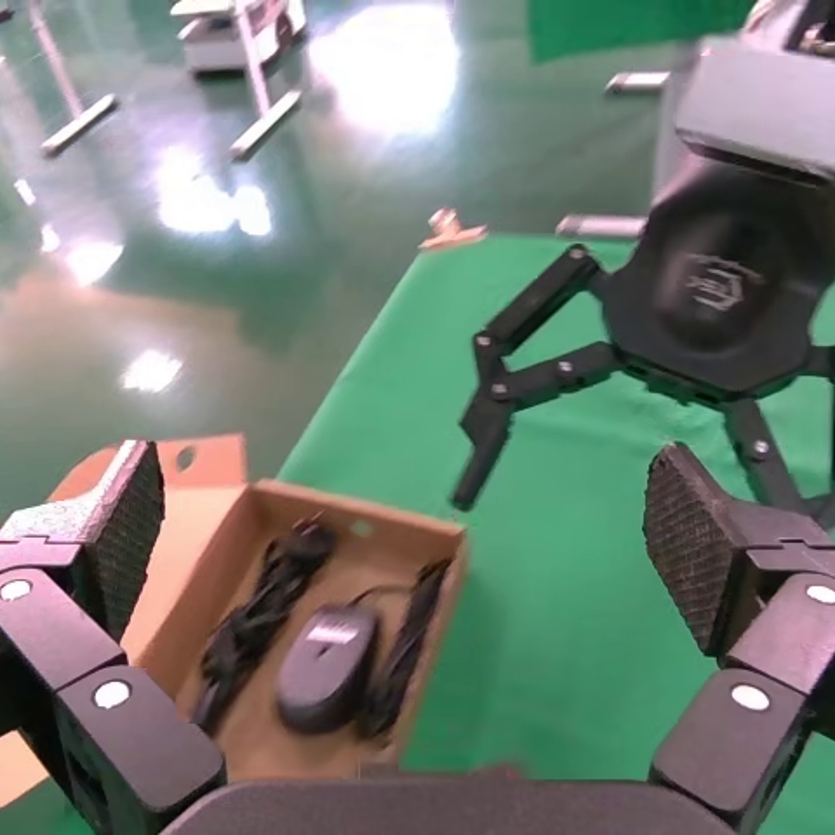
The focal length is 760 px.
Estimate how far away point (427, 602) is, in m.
0.533
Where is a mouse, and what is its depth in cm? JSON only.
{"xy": [324, 667], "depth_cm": 50.0}
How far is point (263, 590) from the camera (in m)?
0.566
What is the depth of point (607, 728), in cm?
47.7
